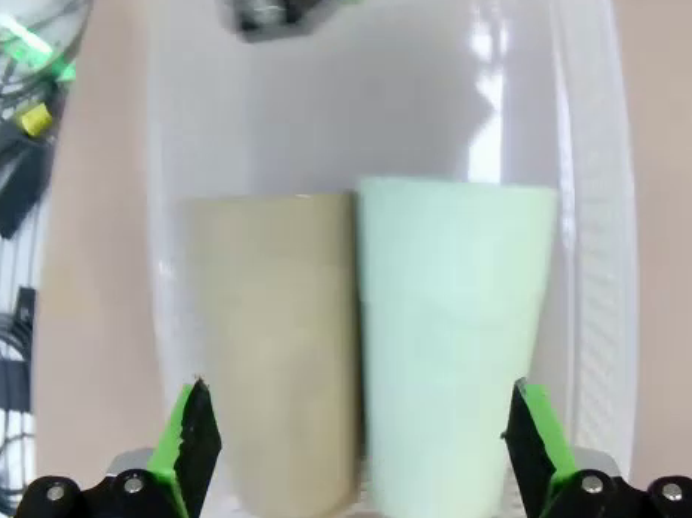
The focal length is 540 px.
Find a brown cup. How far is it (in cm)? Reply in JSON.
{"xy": [275, 353], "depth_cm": 23.3}
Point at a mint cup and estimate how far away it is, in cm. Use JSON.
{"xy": [456, 343], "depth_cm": 20.3}
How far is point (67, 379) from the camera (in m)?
0.350
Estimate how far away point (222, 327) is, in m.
0.234
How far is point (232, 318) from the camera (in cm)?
23.1
